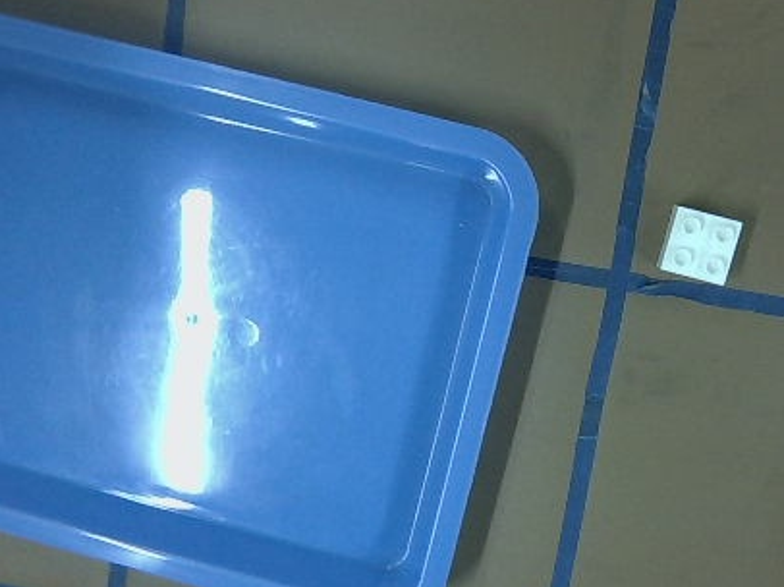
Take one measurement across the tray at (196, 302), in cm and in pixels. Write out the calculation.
True span ~ 26.1 cm
Edge pixels: (108, 559), (231, 70)
Span in pixels = sqrt((231 - 108)**2 + (559 - 70)**2) = 504 px
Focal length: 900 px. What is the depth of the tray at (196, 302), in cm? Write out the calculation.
Distance from the camera = focal length * true span / span in pixels = 900 * 26.1 / 504 = 46.6 cm
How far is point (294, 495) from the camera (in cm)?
49.1
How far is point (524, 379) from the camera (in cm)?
47.0
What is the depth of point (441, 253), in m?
0.463
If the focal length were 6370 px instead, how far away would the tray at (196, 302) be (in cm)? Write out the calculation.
Distance from the camera = focal length * true span / span in pixels = 6370 * 26.1 / 504 = 329.9 cm
